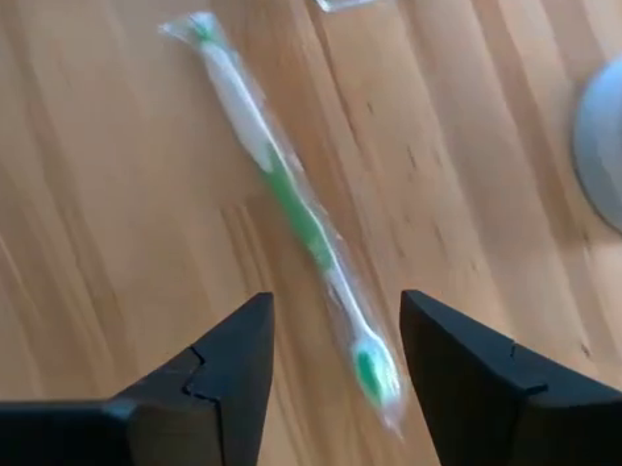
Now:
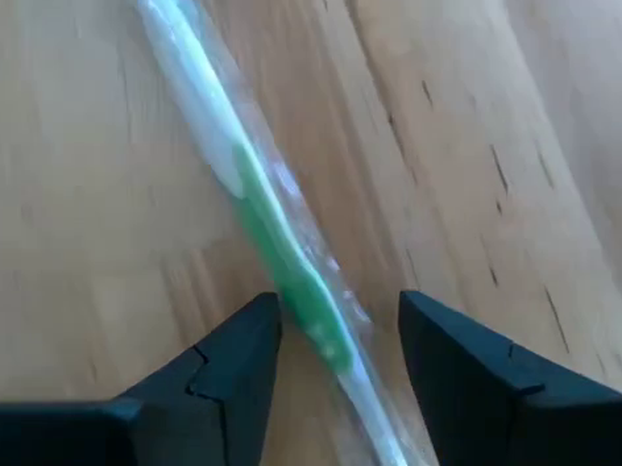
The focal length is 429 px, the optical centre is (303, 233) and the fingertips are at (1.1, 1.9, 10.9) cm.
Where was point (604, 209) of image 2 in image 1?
[465, 185]
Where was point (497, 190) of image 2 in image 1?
[409, 168]
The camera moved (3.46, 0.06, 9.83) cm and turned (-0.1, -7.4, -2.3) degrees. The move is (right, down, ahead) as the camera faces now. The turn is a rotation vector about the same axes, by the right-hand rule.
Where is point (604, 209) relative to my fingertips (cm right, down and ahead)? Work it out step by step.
In image 1: (465, 185)
Lens distortion: small
Corrected for the turn = (465, 185) rotated by (0.1, 7.4, 2.3) degrees = (534, 189)
Shift in x = 534 - 604 = -70 px
Pixels from centre = 534 - 303 = 231 px
Depth = (focal length * move right - pixels from centre * move ahead) / shift = (429 * 3.46 - 231 * 9.83) / (-70) = (1484.34 - 2270.73) / (-70) = -786.39 / (-70) = 11.2 cm
Right of the camera = (x - centre x) * depth / focal length = (604 - 303) * 11.2 / 429 = 7.9 cm
Down from the camera = (y - centre y) * depth / focal length = (209 - 233) * 11.2 / 429 = -0.6 cm
Offset = (right, down, depth) - fingertips = (7.9, -0.6, 11.2) - (1.1, 1.9, 10.9) = (6.8, -2.5, 0.3) cm
Would closing now pinch that exact spot? no
